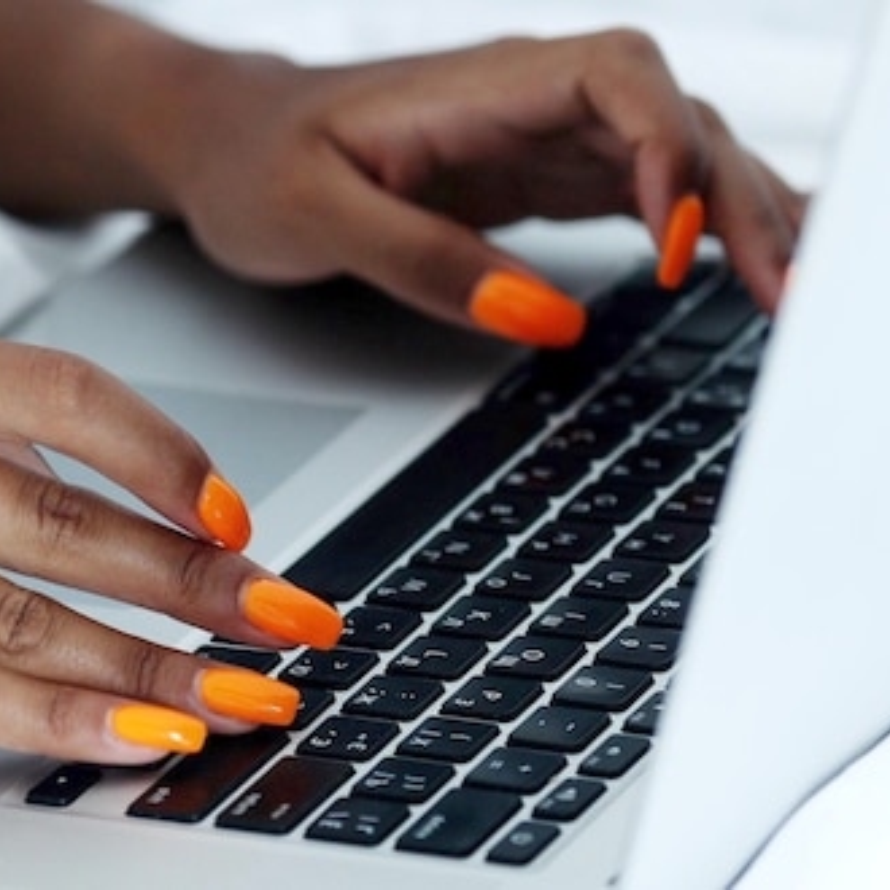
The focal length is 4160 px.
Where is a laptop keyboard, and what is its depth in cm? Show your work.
Location: (497, 602)
Opposite edges: (292, 834), (756, 311)
Apparent size = √((756 - 292)² + (834 - 311)²) = 699 px
True size ≈ 17.7 cm
Distance = focal length × true size / apparent size = 4160 × 17.7 / 699 = 105.3 cm
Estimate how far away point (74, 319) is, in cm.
129.5
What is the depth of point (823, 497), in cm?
84.0
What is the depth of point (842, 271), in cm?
81.8
